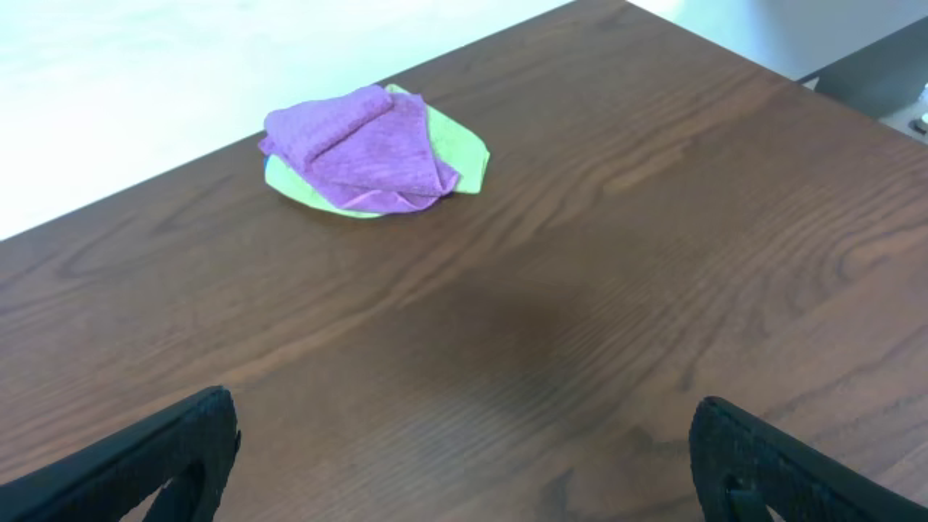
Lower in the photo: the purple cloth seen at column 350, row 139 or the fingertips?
The fingertips
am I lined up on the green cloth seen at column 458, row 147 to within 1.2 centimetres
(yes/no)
No
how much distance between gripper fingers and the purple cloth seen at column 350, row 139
Roughly 15.8 inches
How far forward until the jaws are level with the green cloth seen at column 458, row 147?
Roughly 16.4 inches
